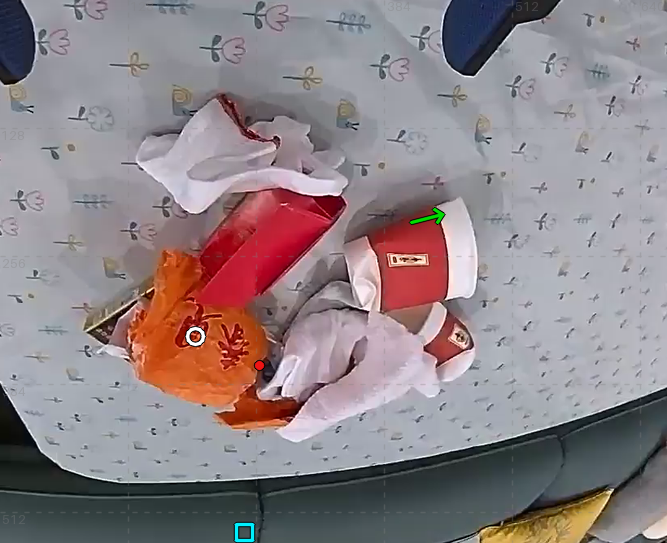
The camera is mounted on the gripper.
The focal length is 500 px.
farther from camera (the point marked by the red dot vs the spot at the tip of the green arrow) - the point marked by the red dot
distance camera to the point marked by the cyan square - 88.4 cm
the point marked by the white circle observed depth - 32.2 cm
